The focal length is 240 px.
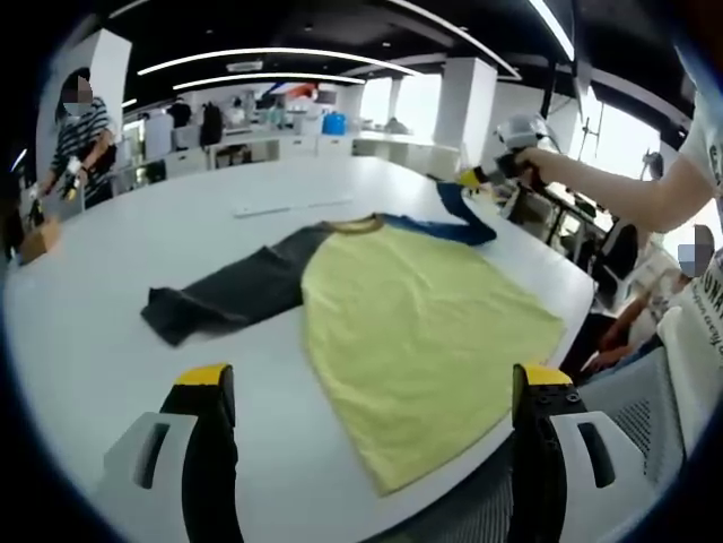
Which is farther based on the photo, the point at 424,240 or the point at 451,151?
the point at 451,151

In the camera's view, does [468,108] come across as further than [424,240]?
Yes

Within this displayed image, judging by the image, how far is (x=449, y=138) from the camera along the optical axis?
3.806 meters

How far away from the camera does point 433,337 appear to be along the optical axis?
269 millimetres

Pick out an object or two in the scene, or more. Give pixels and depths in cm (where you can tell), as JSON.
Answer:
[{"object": "white table", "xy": [102, 306]}, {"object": "flat white sheet", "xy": [288, 207], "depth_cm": 52.5}]

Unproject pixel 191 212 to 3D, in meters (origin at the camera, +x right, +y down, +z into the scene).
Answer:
(-0.463, -0.143, 0.478)

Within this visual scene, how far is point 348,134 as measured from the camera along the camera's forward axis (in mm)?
2598

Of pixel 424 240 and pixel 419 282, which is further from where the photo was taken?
pixel 424 240

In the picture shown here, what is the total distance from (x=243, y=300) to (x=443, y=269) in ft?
1.009

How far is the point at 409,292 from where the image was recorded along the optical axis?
13.01 inches

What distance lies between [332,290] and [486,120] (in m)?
4.786

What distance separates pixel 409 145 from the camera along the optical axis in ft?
9.038

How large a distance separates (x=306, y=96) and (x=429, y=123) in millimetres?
3248

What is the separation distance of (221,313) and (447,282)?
1.055 ft

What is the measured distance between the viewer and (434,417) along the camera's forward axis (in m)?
0.187

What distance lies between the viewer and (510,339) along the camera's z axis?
0.272 m

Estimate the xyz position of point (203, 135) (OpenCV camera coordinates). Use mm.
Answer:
(-1504, -1188, 1513)

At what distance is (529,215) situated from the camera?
205.2 centimetres
